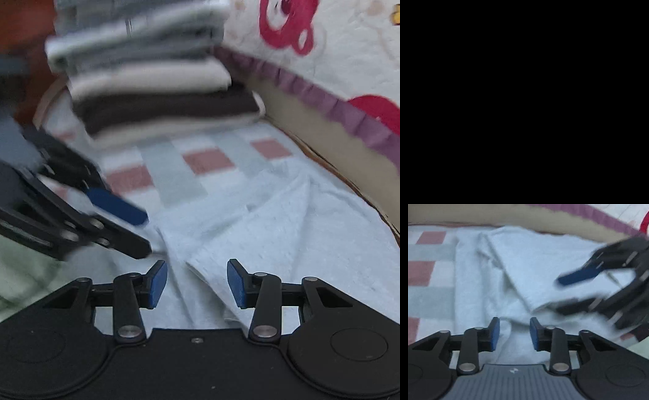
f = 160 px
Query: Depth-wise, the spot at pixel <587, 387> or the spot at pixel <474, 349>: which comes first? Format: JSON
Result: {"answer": "spot at pixel <587, 387>"}
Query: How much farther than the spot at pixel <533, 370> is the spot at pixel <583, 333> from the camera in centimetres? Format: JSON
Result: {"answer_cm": 3.5}
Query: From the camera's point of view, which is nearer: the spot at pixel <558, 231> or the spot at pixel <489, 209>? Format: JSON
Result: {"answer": "spot at pixel <489, 209>"}
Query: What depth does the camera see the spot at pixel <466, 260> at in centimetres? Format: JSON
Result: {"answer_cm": 29.3}
